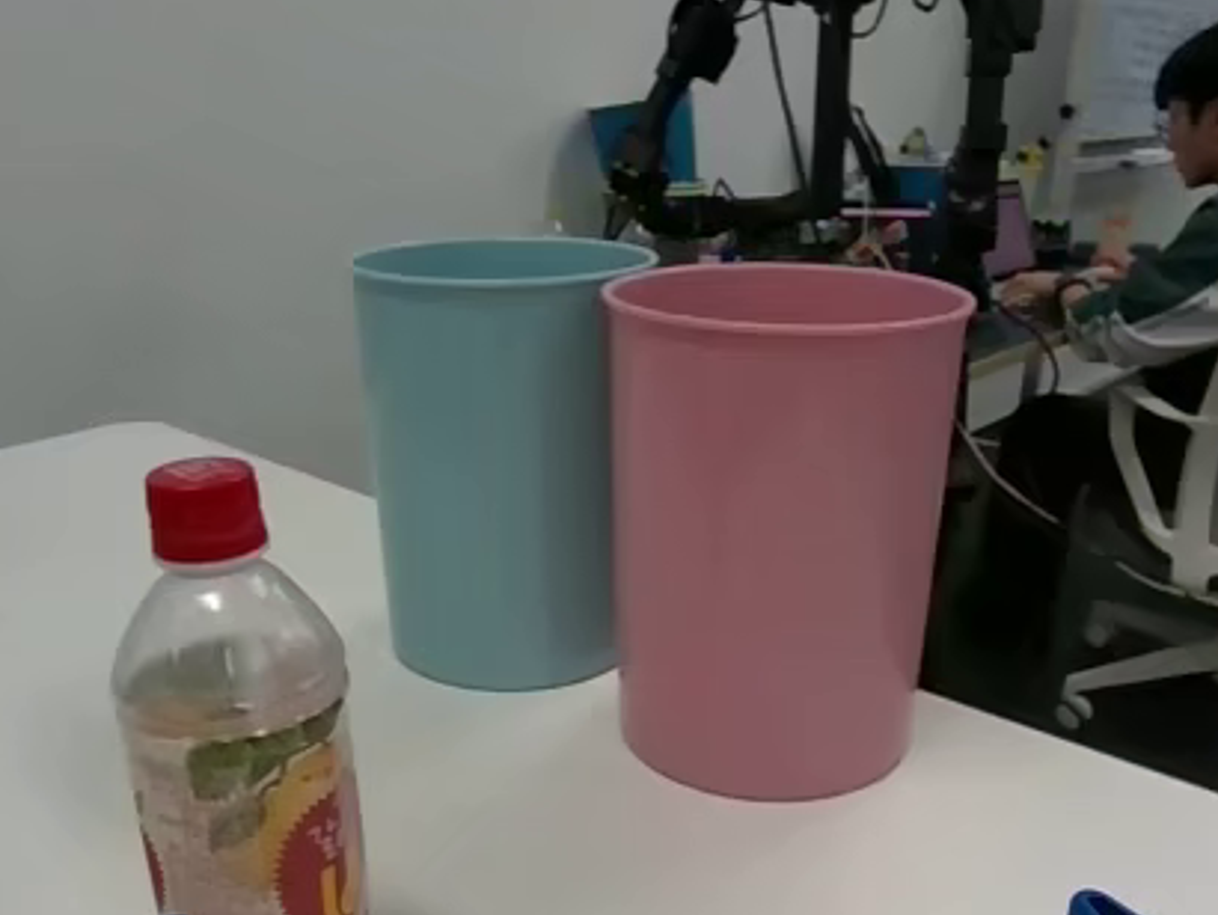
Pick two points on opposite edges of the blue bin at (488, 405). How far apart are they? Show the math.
Actual span ~ 26.5 cm
Edge pixels: (503, 242), (503, 687)
Span in pixels = 687 - 242 = 445 px
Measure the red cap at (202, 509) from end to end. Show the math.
Actual span ~ 3.0 cm
Edge pixels: (148, 517), (260, 502)
Span in pixels = sqrt((260 - 148)**2 + (517 - 502)**2) = 113 px
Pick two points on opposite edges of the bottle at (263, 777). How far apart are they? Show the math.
Actual span ~ 6.3 cm
Edge pixels: (134, 792), (352, 768)
Span in pixels = sqrt((352 - 134)**2 + (792 - 768)**2) = 219 px
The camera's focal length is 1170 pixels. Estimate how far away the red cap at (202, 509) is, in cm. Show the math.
Distance from the camera = focal length * actual span / span in pixels = 1170 * 3.0 / 113 = 31.1 cm
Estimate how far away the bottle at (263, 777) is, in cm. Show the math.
Distance from the camera = focal length * actual span / span in pixels = 1170 * 6.3 / 219 = 33.7 cm
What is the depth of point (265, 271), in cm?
175.5
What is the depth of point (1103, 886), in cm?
48.5
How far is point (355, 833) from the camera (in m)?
0.37
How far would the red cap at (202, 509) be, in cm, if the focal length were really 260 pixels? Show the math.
Distance from the camera = focal length * actual span / span in pixels = 260 * 3.0 / 113 = 6.9 cm
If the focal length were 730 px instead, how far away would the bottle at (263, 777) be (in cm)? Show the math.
Distance from the camera = focal length * actual span / span in pixels = 730 * 6.3 / 219 = 21.0 cm
